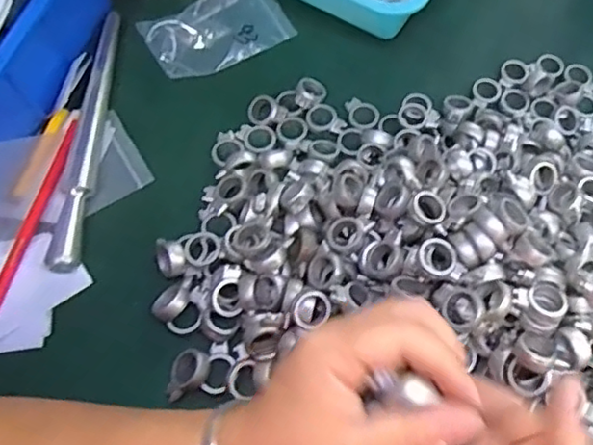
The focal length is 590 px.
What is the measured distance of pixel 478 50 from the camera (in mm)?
532

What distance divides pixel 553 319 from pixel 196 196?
281 mm

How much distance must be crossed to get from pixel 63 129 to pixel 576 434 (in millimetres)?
446

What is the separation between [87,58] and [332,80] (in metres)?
0.214

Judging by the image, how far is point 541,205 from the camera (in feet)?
1.372

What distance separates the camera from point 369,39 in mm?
539

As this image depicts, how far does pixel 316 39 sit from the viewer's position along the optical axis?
1.791ft

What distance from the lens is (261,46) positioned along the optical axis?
540mm

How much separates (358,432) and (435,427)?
32 mm

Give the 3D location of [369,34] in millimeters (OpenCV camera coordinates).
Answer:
(70, -179, 534)

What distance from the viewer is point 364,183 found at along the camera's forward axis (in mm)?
447

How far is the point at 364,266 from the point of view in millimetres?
410

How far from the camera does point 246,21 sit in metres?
0.545

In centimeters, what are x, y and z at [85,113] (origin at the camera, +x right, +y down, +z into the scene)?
(-16.8, -9.3, 51.3)

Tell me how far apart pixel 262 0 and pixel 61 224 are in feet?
0.866

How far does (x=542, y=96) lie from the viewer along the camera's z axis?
0.487 metres

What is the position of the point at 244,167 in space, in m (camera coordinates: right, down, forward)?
(-0.038, -0.047, 0.487)
